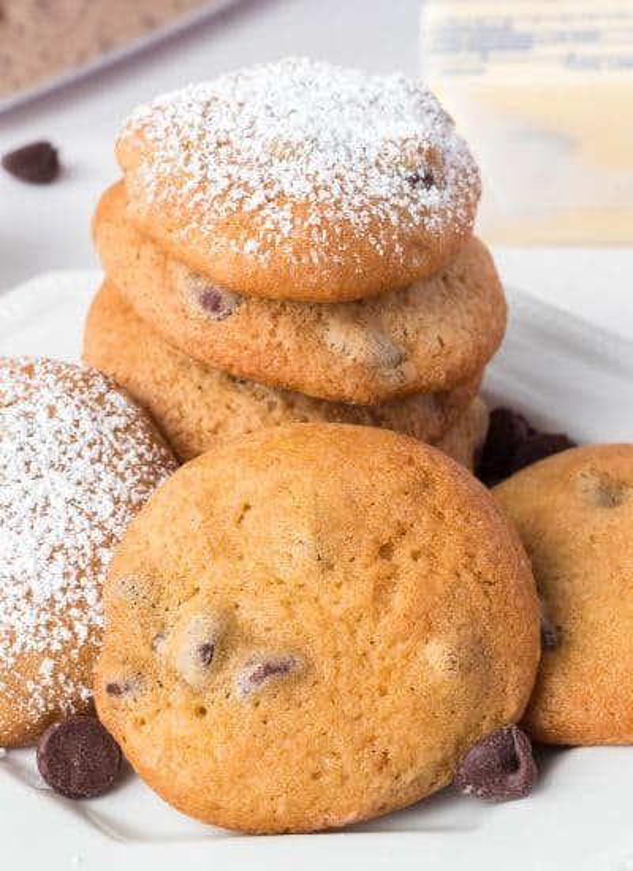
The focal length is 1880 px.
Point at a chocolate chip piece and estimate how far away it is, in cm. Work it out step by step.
Location: (78, 757)
Endpoints: (41, 737), (114, 779)
Apparent size = sqrt((114 - 41)**2 + (779 - 737)**2) = 84 px
True size ~ 1.1 cm
Depth = focal length * true size / apparent size = 1880 * 1.1 / 84 = 24.6 cm
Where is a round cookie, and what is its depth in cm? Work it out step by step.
Location: (314, 627)
Endpoints: (102, 719), (516, 539)
Apparent size = sqrt((516 - 102)**2 + (719 - 539)**2) = 451 px
True size ~ 5.7 cm
Depth = focal length * true size / apparent size = 1880 * 5.7 / 451 = 23.8 cm
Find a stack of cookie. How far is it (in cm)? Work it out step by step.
Location: (296, 262)
Endpoints: (100, 208), (502, 315)
Apparent size = sqrt((502 - 100)**2 + (315 - 208)**2) = 416 px
True size ~ 6.0 cm
Depth = focal length * true size / apparent size = 1880 * 6.0 / 416 = 27.1 cm
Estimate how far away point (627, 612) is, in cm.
25.1
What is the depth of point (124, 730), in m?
0.24
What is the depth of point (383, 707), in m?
0.23
